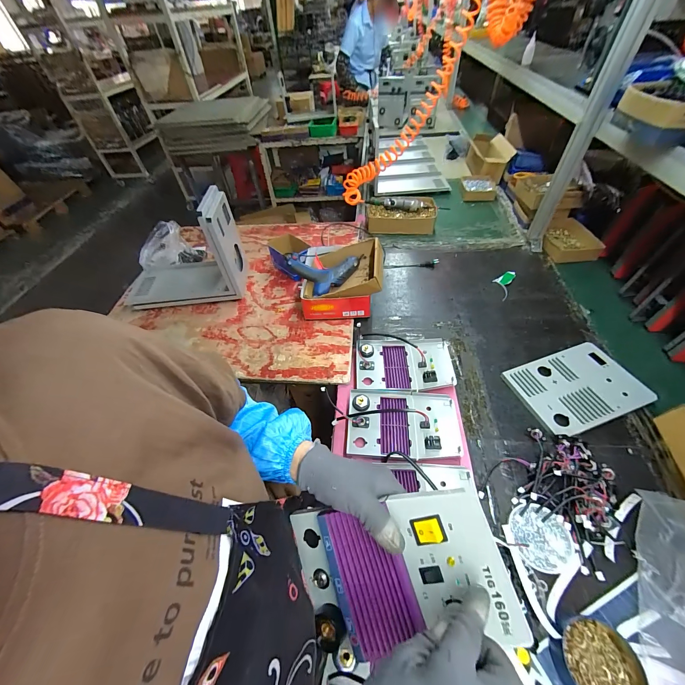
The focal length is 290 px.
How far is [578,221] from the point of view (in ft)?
3.659

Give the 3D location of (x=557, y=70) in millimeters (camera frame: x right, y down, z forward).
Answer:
(940, -1192, 1261)

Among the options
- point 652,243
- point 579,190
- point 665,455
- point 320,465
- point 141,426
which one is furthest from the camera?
point 579,190

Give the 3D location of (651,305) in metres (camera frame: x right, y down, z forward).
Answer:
(0.854, -0.103, 0.797)

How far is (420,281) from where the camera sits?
994 millimetres

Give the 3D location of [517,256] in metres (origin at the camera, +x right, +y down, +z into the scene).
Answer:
(0.633, -0.310, 1.040)

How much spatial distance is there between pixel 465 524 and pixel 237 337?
750 millimetres

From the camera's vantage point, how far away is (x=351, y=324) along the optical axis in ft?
2.788

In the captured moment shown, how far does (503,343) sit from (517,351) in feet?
0.132

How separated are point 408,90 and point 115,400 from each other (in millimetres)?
2874

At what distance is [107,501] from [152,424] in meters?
0.053

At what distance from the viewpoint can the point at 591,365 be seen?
712 mm

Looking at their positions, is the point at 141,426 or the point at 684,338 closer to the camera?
the point at 141,426

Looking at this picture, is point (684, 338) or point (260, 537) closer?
point (260, 537)

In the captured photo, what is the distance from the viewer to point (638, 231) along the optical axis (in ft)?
2.881

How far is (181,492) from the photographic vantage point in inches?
8.19

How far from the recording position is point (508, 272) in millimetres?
968

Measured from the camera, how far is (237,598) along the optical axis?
21.6 cm

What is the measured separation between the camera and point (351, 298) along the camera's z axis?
79.4 centimetres

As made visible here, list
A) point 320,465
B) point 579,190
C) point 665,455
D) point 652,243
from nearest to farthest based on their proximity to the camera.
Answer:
point 320,465
point 665,455
point 652,243
point 579,190

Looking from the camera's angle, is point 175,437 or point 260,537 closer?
point 175,437

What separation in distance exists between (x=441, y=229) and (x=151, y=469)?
1.275m

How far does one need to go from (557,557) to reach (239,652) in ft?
1.747
